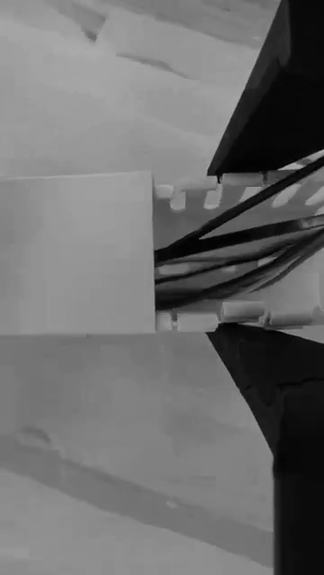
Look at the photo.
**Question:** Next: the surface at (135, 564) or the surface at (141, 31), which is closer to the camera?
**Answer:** The surface at (135, 564)

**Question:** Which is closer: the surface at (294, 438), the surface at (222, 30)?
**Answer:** The surface at (294, 438)

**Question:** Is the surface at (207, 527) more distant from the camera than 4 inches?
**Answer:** Yep

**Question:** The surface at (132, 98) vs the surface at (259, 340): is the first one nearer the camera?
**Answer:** Nope

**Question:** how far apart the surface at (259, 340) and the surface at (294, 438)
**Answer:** 1.7 inches

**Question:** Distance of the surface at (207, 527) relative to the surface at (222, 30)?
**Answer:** 14.6 inches

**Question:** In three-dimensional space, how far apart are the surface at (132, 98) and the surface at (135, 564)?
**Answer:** 12.0 inches

